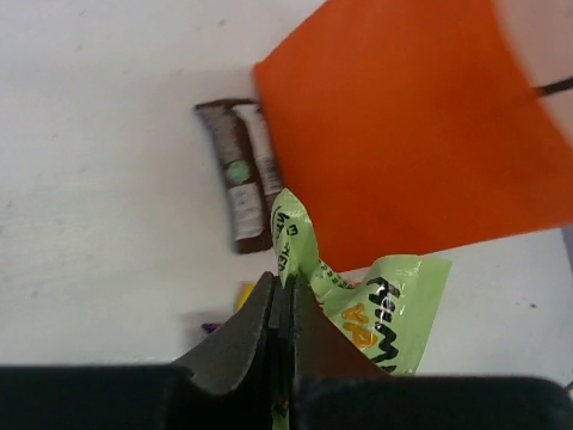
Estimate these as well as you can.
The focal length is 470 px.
Distance from pixel column 343, row 294 to pixel column 56, row 398 (cm)? 12.8 centimetres
Is pixel column 518, row 239 nearer to the point the photo was taken from than pixel column 240, row 207? No
Camera distance of pixel column 56, row 398 (cm)? 3.4 centimetres
depth from camera for pixel column 343, row 294
Measure in cm. 15.6 centimetres
What's nearer the camera in this picture, pixel column 252, row 358 or pixel column 165, row 308? Pixel column 252, row 358
I'd like the distance from the camera to pixel column 388, row 86. Measure in cm. 28.1 centimetres
Length of the straight line joining pixel column 165, row 308 and pixel column 252, row 358 (cm)? 27.9 centimetres
